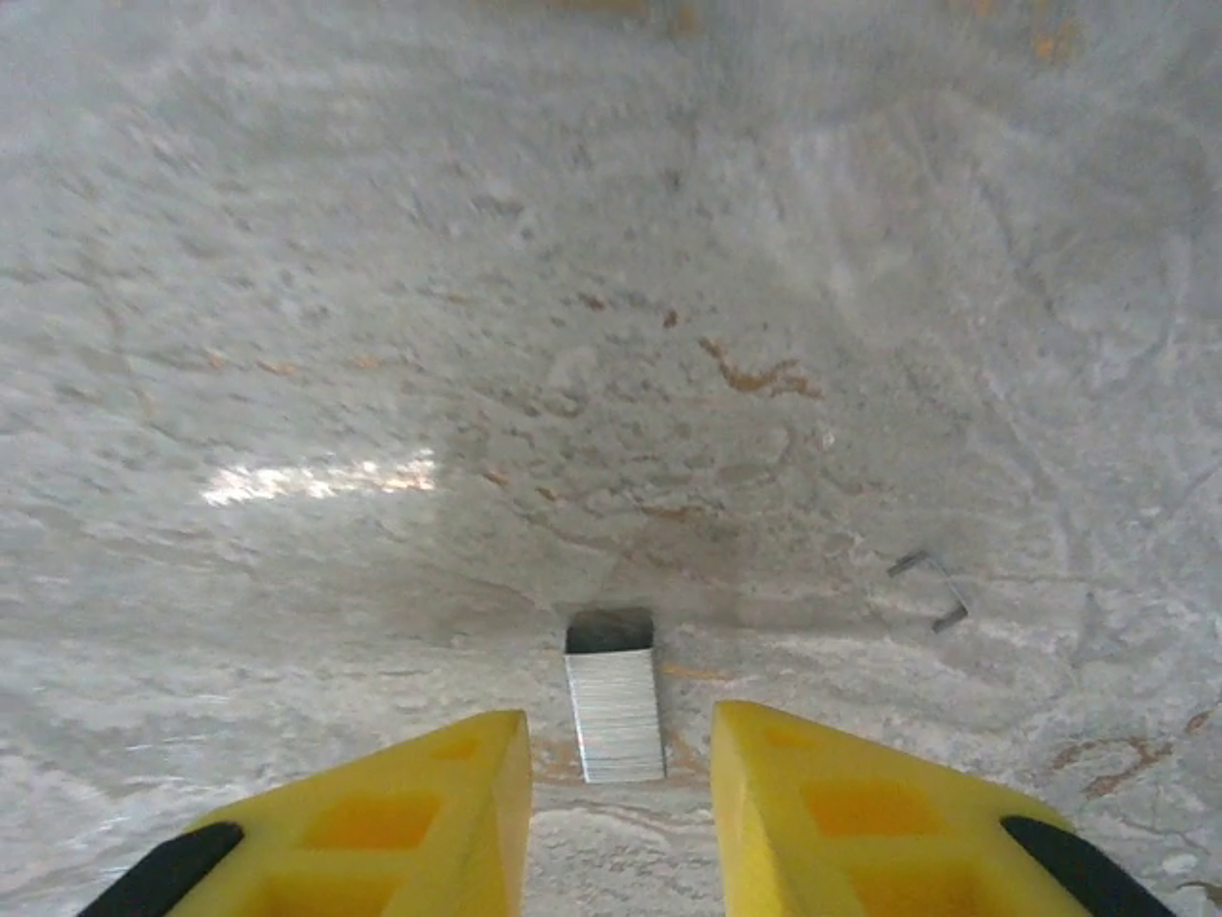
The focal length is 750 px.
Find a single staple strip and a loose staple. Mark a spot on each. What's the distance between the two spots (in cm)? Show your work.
Single staple strip: at (615, 711), depth ≈ 11.2 cm
Loose staple: at (951, 619), depth ≈ 10.7 cm
Gap across the image ≈ 5.1 cm
Depth gap = 11.2 - 10.7 = 0.5 cm
Straight-line distance = √(gap across the image² + depth gap²) = √(5.1² + 0.5²) = 5.1 cm
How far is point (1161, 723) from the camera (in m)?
0.115
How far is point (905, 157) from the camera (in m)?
0.080
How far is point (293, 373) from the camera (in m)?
0.092
